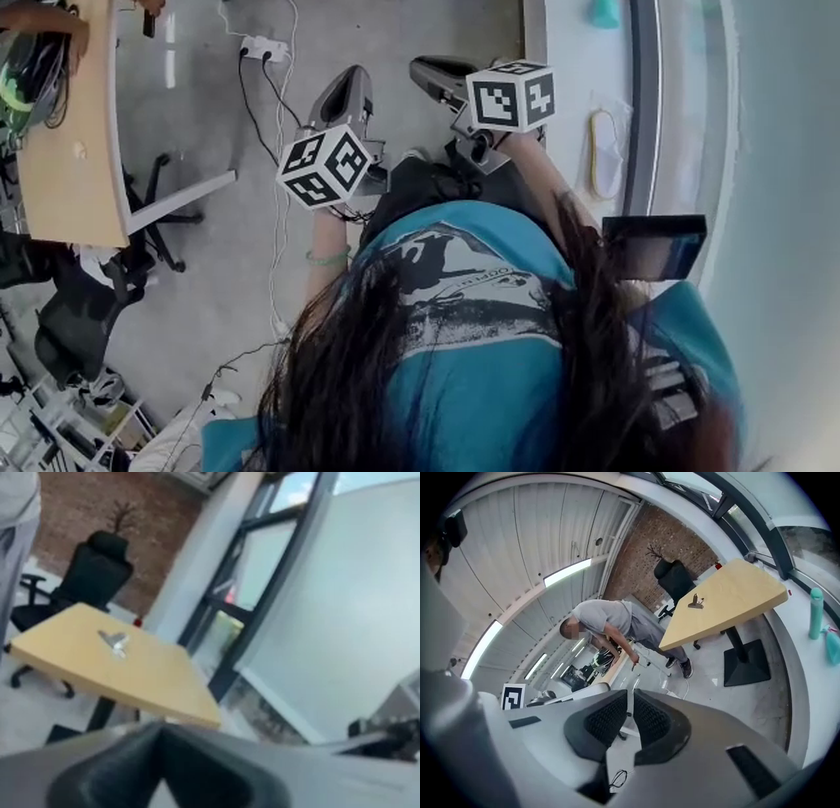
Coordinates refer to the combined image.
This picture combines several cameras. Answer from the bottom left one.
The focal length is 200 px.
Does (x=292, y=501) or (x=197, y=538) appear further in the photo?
(x=197, y=538)

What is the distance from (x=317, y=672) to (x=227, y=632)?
104.4 cm

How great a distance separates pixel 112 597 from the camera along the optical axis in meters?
1.327

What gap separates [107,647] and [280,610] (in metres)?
1.016

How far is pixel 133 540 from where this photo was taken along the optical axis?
2572mm

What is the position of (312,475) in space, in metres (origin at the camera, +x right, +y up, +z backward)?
(0.964, 1.371, -1.388)

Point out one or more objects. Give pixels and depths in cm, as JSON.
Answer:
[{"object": "office chair", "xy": [90, 571], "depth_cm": 125.4}, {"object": "yellow wooden table", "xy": [131, 670], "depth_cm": 56.3}, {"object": "metal clip", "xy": [117, 642], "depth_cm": 63.6}]

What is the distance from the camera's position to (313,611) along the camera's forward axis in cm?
104.5

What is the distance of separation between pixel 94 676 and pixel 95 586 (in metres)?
1.129

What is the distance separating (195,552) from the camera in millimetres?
2015

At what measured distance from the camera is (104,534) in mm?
1235

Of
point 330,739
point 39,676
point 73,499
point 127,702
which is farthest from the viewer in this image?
point 73,499

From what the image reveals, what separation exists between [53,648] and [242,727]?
43.81 inches

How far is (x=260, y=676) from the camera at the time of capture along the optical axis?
1.188 meters

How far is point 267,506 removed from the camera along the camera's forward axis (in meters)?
1.922

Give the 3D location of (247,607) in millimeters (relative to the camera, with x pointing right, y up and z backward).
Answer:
(300, 256, -1614)

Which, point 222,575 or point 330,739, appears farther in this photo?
point 222,575

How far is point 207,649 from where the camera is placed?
82.20 inches
